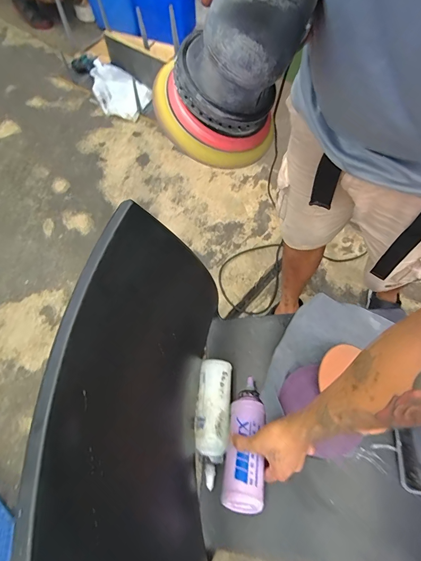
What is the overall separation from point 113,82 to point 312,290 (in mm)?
1303

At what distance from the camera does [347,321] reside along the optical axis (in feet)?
2.110

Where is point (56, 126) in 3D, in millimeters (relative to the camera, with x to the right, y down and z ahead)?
(-741, -745, 1536)

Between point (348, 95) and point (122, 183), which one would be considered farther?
point (122, 183)

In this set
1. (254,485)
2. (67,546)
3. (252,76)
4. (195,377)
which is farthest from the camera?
(195,377)

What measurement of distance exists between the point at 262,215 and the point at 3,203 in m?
1.104

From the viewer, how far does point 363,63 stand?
0.268 meters

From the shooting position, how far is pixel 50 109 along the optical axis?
1.592 meters

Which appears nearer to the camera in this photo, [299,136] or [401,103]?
[401,103]

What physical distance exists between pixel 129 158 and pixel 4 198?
55.8cm

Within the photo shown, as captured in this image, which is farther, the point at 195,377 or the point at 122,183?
the point at 122,183

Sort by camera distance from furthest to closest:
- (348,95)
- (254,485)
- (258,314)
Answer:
(258,314) > (254,485) > (348,95)

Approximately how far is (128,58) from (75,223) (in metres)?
0.892

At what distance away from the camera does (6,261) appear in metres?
1.252

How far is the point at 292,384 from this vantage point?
1.920 feet

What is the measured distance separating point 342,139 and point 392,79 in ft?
0.696

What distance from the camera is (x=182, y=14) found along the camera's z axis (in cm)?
150.7

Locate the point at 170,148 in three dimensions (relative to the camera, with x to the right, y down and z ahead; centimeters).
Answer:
(-18.5, -60.8, 146.7)

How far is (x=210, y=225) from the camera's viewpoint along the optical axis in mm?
1288

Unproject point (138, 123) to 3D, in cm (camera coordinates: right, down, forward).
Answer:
(-34.2, -74.9, 152.0)

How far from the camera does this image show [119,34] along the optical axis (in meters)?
1.520

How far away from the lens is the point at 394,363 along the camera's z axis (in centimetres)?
29.6

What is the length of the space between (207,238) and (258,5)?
1029 millimetres
